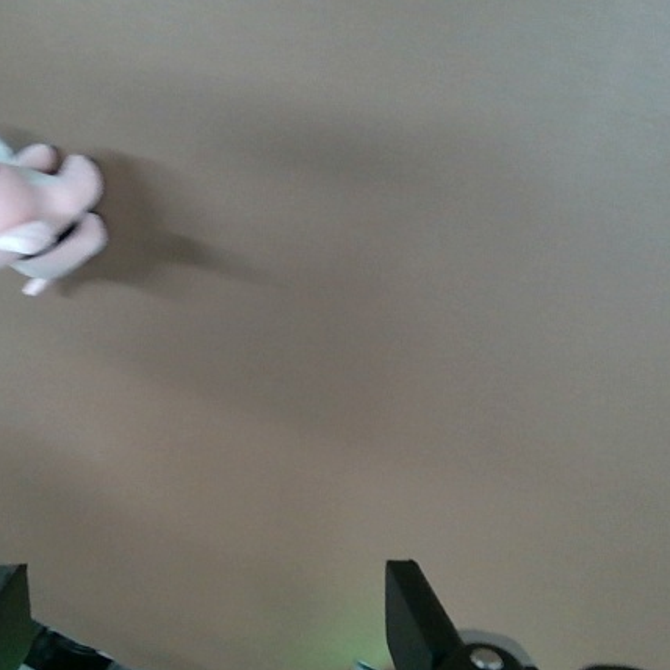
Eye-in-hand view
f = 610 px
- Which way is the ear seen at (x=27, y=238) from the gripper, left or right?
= left
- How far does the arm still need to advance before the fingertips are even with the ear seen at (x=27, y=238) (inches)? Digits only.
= 11.9
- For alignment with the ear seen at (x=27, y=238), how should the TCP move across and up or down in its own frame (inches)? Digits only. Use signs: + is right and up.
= (-5.9, 4.3)
